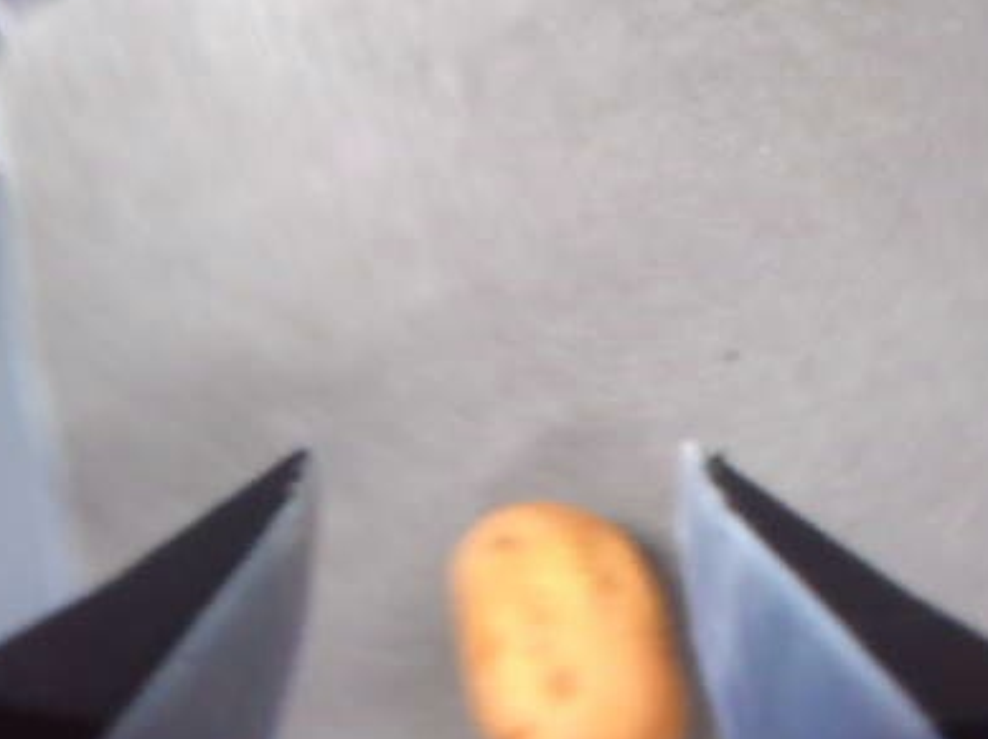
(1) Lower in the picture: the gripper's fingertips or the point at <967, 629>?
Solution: The point at <967, 629>
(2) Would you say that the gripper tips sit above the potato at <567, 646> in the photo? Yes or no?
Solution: Yes
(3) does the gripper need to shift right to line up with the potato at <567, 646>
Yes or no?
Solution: Yes
